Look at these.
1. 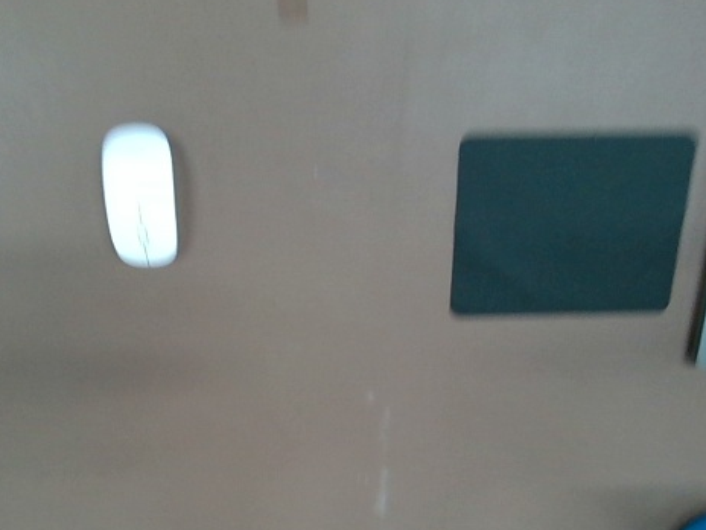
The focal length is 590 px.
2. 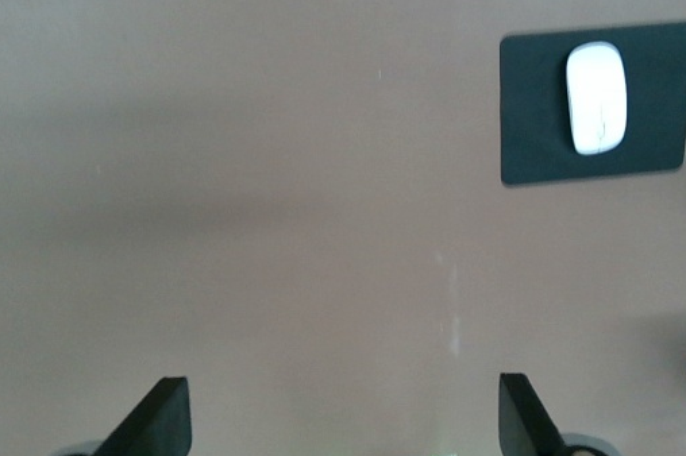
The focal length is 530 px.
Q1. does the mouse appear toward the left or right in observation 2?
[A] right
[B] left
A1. [A]

